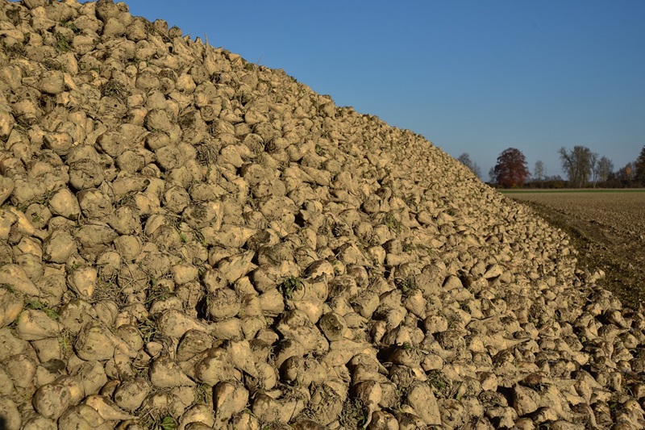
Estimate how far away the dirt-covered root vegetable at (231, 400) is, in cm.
310.4
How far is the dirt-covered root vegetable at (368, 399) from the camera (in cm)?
342.4
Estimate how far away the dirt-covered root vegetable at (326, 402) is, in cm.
330.9
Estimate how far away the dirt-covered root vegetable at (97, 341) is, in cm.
305.9
